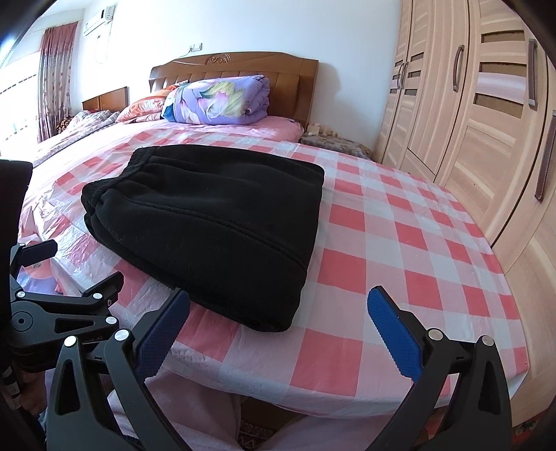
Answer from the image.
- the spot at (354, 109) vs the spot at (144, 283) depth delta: 132.3 centimetres
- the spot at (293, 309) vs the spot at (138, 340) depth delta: 9.8 centimetres
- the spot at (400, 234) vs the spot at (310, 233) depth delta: 8.1 centimetres
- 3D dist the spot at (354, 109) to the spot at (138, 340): 192.6 centimetres
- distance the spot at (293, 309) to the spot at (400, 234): 23.8 centimetres
